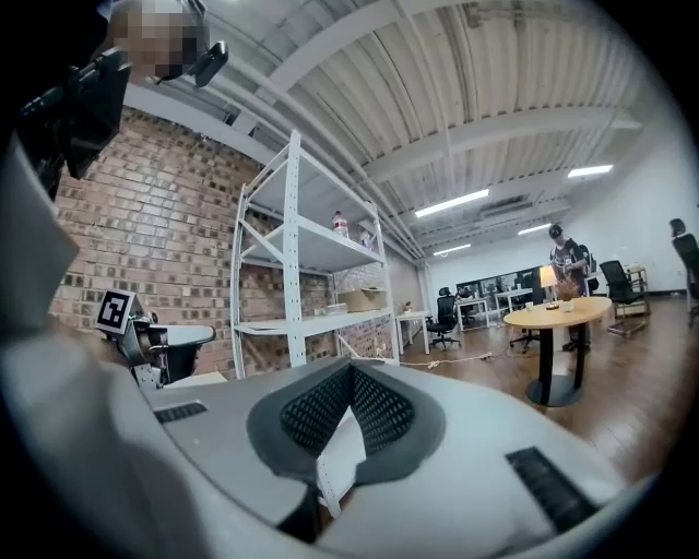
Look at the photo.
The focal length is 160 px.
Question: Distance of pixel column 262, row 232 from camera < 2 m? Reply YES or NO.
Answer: YES

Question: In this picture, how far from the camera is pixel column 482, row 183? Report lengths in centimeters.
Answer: around 235.7 cm

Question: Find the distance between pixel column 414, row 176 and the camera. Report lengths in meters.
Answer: around 2.301 m

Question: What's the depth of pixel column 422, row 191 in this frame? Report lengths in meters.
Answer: around 2.698 m

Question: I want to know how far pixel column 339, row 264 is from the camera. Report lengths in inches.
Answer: around 54.4 in

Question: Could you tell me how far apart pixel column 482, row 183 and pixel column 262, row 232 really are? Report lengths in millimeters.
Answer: around 3644 mm

